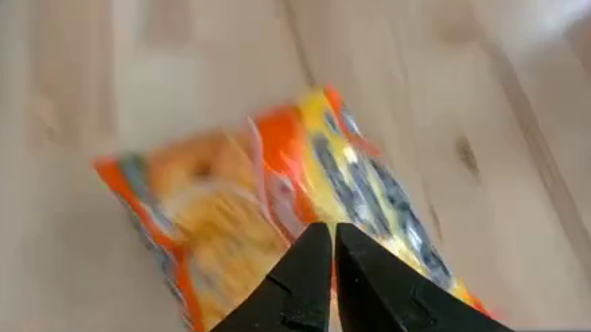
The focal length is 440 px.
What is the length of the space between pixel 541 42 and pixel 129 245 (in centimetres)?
25.4

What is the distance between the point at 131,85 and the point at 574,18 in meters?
0.267

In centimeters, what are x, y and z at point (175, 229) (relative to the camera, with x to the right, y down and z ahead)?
(-4.3, 2.3, 15.7)

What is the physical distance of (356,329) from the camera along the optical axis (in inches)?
3.22

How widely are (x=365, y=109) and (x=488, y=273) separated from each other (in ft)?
0.324

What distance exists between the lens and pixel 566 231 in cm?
20.8

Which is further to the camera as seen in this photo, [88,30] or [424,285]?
[88,30]

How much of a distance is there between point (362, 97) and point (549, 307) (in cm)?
13.3

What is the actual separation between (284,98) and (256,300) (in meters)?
0.169

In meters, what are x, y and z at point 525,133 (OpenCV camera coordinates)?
(0.123, -0.017, 0.230)

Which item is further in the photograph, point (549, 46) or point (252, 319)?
point (549, 46)

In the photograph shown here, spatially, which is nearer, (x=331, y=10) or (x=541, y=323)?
(x=541, y=323)

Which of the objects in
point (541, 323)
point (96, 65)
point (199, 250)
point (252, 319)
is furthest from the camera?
point (96, 65)

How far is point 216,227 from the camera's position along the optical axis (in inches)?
6.15

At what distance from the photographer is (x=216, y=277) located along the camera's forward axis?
0.151 metres

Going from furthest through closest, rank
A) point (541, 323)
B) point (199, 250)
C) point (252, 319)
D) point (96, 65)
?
point (96, 65) > point (541, 323) > point (199, 250) > point (252, 319)

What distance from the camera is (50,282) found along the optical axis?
0.583ft

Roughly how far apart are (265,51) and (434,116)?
0.096m

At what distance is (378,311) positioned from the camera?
0.068 m

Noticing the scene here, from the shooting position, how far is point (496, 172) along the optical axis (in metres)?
0.218

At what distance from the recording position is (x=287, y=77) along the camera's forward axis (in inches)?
9.18

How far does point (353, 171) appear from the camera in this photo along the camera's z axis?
0.544 feet

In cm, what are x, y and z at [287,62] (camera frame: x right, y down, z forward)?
(-0.4, -5.6, 23.7)
